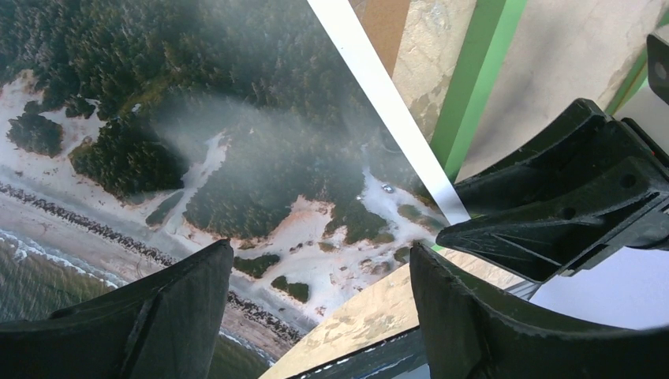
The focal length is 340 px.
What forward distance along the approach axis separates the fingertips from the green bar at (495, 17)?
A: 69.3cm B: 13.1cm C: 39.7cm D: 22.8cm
B

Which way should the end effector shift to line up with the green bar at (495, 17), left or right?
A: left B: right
B

